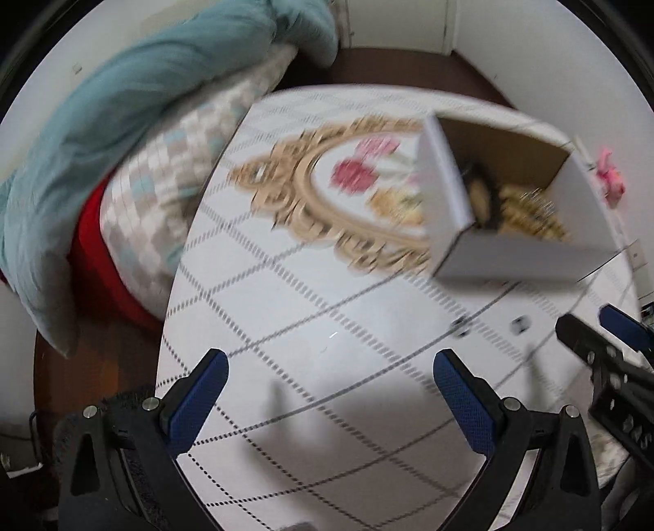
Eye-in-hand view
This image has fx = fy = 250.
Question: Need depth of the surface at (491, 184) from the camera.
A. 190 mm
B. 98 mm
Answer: A.

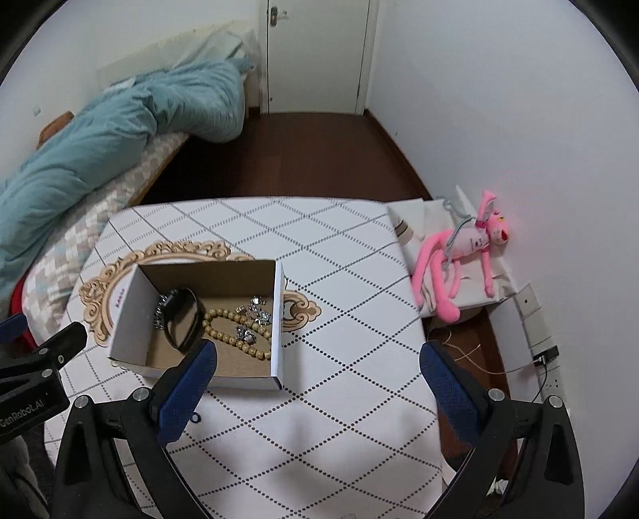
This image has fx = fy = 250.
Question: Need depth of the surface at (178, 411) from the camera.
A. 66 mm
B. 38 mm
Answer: A.

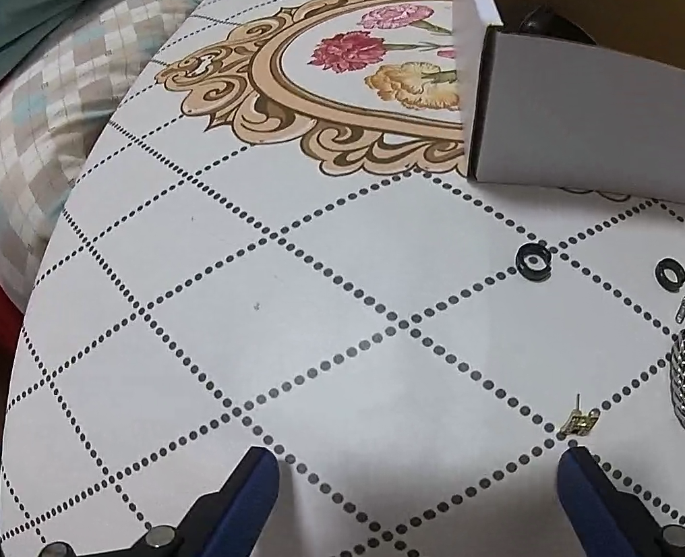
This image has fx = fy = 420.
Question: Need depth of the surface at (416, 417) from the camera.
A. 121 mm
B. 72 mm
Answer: A.

